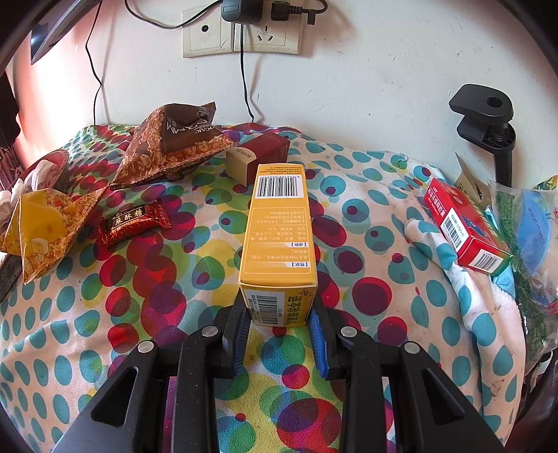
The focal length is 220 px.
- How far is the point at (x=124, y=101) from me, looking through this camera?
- About 27.9 centimeters from the camera.
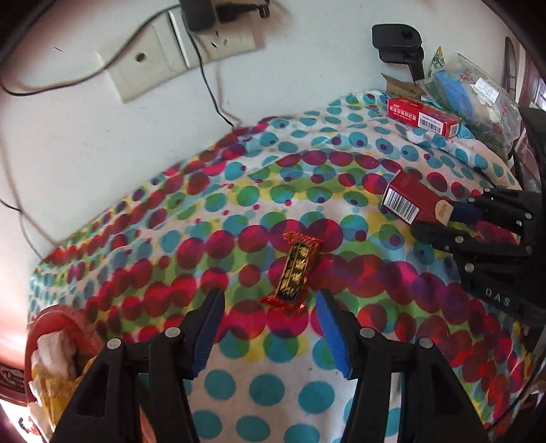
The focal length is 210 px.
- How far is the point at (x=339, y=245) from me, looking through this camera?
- About 15.9 centimeters from the camera.
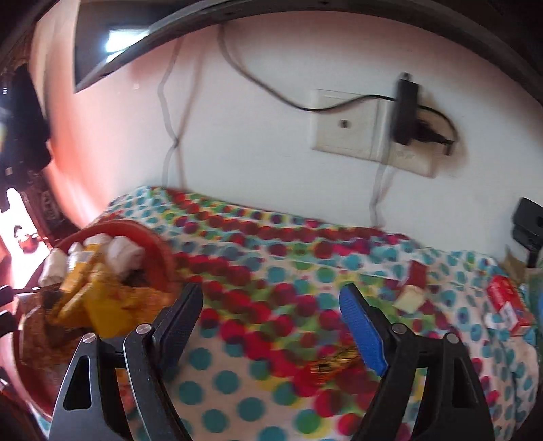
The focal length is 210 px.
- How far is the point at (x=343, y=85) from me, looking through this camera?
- About 20.4 centimeters from the camera.
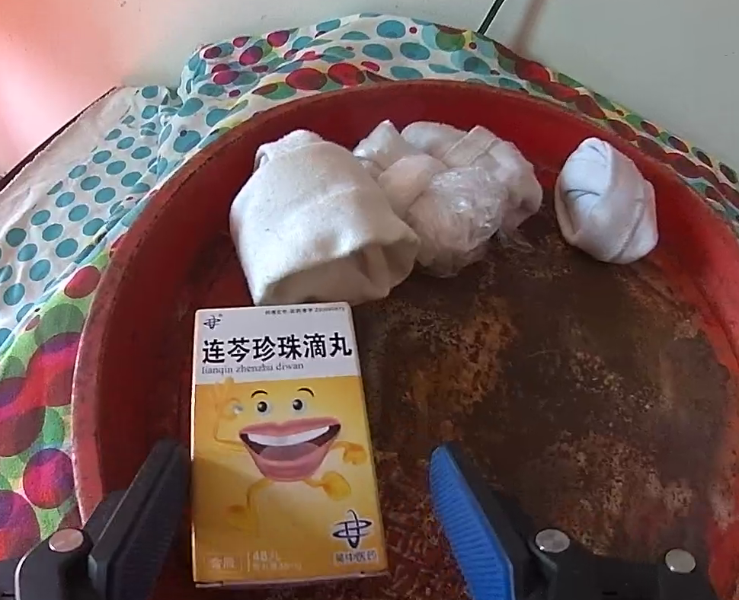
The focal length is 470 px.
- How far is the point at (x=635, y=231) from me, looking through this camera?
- About 19.8 centimeters from the camera.
